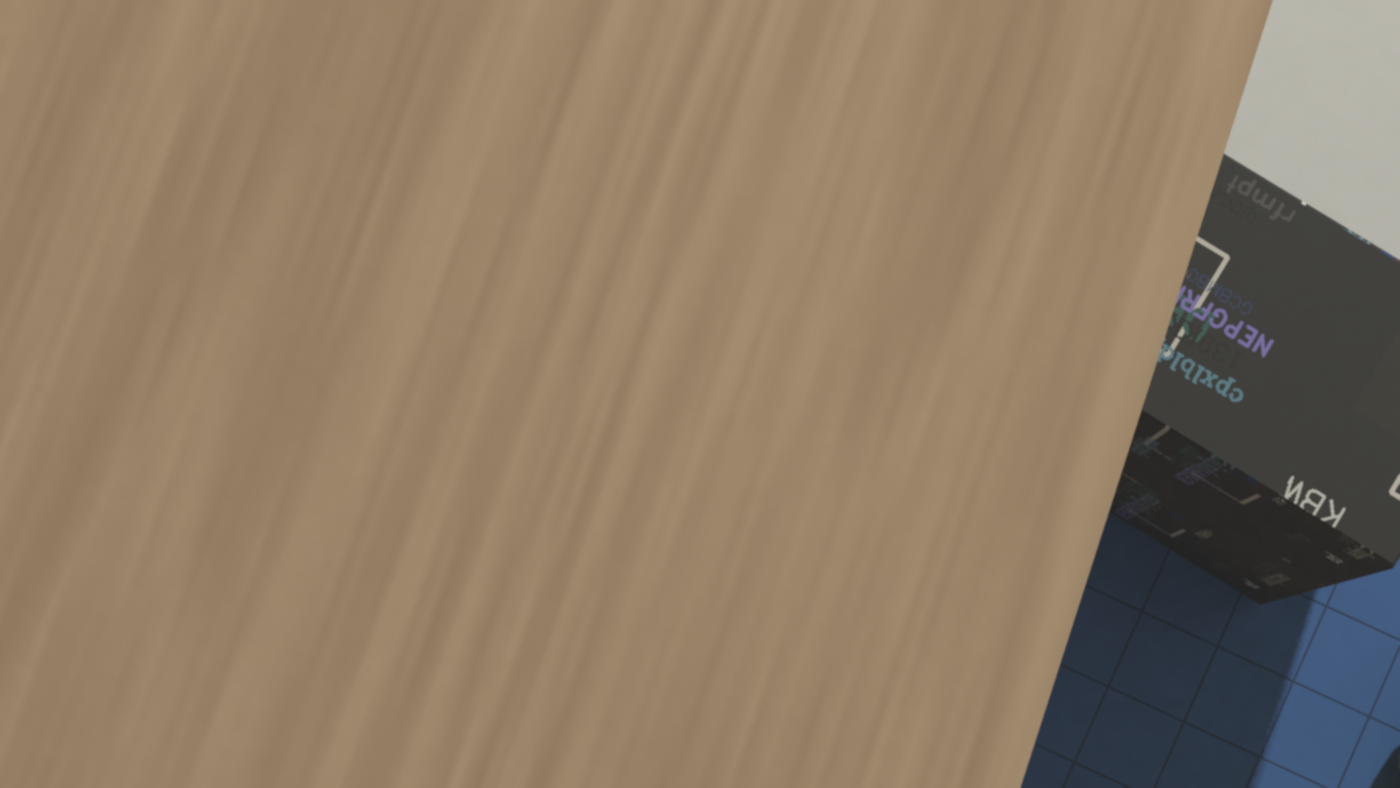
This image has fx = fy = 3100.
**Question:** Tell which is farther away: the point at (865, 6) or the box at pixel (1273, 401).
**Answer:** My answer is the box at pixel (1273, 401).

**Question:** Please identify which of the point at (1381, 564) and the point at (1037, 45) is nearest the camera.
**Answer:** The point at (1037, 45) is closer.

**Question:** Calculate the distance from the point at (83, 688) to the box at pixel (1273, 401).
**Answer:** ~408 millimetres

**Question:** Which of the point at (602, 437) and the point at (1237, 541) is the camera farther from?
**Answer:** Probably the point at (1237, 541).

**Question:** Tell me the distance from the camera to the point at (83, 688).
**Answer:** 326 millimetres, roughly.

